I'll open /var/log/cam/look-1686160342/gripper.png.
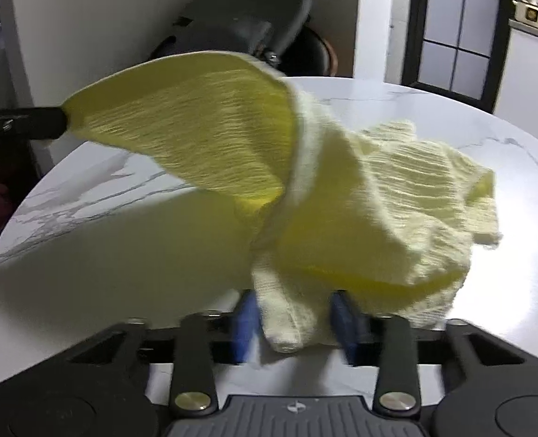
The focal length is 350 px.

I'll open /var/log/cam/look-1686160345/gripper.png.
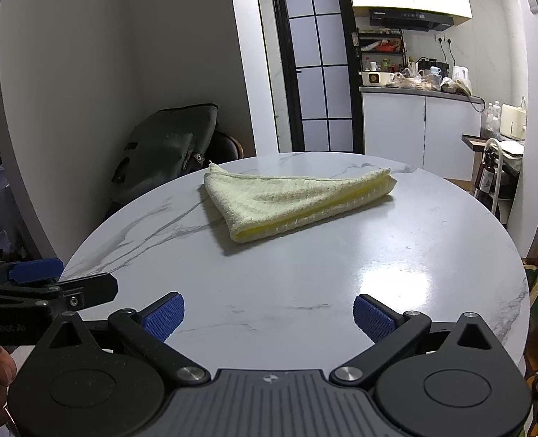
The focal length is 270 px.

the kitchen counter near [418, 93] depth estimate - 1534 mm.
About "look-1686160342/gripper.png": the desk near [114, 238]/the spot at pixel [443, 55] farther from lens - The spot at pixel [443, 55].
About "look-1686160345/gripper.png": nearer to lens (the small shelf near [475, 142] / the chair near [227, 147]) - The chair.
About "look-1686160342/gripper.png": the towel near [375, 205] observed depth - 137 mm.
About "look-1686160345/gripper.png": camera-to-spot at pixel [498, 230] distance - 223 mm.
